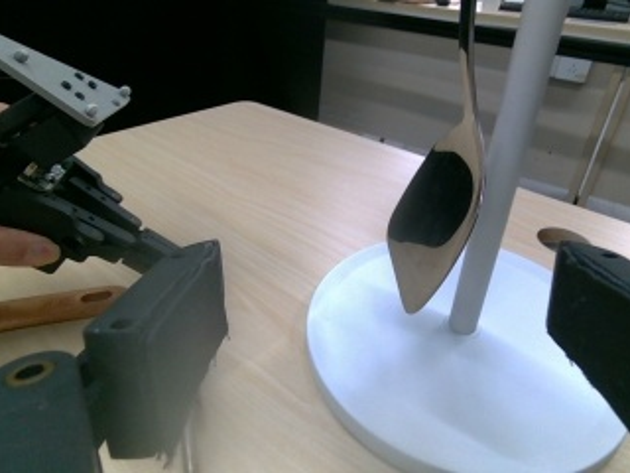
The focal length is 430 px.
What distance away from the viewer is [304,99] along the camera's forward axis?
143.3 cm

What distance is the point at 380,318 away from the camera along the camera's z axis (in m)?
0.289

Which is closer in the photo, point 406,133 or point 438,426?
point 438,426

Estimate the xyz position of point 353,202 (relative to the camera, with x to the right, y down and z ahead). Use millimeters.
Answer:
(41, -36, 445)

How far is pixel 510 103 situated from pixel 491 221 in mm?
64

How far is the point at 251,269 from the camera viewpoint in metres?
0.351

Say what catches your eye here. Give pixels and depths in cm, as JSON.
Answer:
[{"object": "pole", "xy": [504, 168], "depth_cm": 21.0}]

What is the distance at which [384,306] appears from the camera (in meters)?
0.299

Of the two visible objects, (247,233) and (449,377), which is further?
(247,233)

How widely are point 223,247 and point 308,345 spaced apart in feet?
0.463

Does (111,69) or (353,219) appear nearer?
(353,219)

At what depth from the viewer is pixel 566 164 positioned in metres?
1.335

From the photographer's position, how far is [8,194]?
0.224 meters

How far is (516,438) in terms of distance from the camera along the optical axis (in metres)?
0.212

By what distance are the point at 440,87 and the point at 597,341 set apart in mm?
1546

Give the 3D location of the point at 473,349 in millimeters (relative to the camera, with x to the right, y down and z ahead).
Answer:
(100, 72, 263)

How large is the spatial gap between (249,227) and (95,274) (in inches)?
5.06

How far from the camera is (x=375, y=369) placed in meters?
0.253
